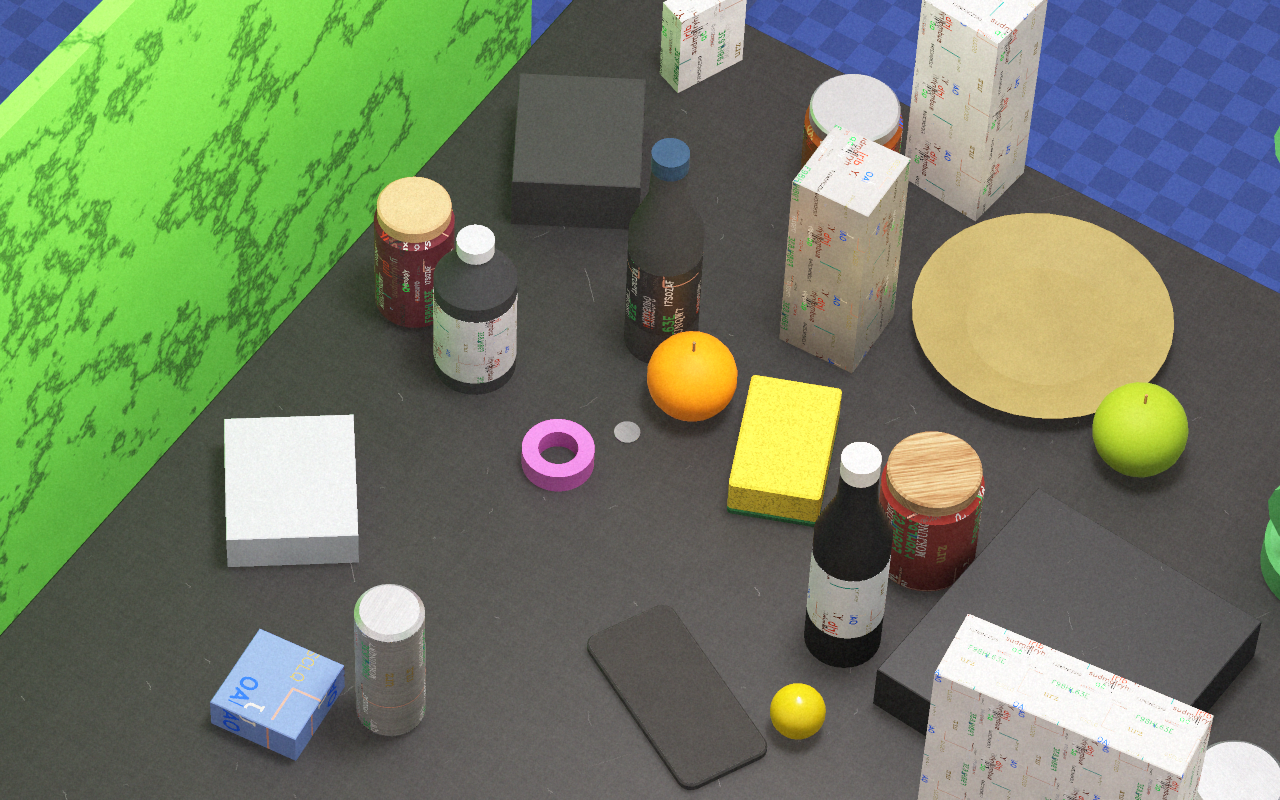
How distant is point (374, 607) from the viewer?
12.554ft

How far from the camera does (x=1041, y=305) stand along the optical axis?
4.189 meters

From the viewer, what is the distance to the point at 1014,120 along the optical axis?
4.194 meters

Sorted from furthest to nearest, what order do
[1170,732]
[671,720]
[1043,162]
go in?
[1043,162] → [671,720] → [1170,732]

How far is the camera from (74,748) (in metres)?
3.902

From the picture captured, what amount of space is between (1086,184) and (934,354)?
1.251 m

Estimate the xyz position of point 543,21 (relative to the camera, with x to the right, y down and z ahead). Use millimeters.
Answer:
(-103, -404, 5467)

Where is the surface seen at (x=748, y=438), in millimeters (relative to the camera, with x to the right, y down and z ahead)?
(86, 30, 4052)

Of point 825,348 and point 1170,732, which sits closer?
point 1170,732

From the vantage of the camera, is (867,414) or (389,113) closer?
(867,414)

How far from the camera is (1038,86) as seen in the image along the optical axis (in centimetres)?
543.2

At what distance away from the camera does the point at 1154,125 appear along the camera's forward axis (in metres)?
5.404

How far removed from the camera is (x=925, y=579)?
399.5 cm

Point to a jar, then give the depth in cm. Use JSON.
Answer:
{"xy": [410, 248], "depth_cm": 407.4}

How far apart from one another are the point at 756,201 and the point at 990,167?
0.198 meters

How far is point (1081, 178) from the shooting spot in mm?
5357

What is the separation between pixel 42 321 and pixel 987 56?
779mm

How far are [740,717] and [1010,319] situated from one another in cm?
45.7
